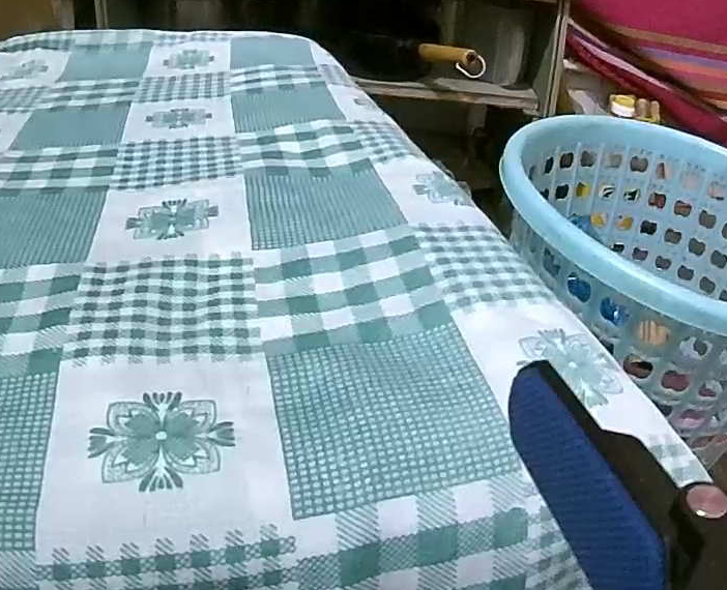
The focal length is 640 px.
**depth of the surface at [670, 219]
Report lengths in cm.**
Looking through the camera, the surface at [670, 219] is about 46.6 centimetres away.

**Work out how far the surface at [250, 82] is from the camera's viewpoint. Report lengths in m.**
The distance between the lens and the surface at [250, 82] is 0.510 metres.

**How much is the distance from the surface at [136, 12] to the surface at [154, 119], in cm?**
The surface at [136, 12] and the surface at [154, 119] are 66.5 centimetres apart.

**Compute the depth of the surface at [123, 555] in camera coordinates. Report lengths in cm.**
Measured from the camera, the surface at [123, 555] is 17.2 centimetres away.

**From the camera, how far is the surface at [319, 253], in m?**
The surface at [319, 253] sits 0.306 metres from the camera.

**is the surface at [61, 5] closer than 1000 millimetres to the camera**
yes

